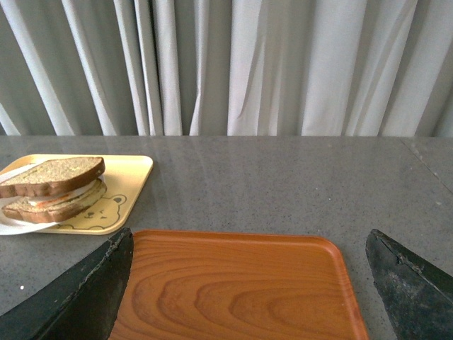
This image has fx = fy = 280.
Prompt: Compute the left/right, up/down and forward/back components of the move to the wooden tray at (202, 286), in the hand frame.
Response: Left 3.9 cm, down 22.7 cm and forward 15.6 cm

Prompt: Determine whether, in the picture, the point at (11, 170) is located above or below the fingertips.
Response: Above

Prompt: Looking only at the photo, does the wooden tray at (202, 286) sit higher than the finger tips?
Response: No

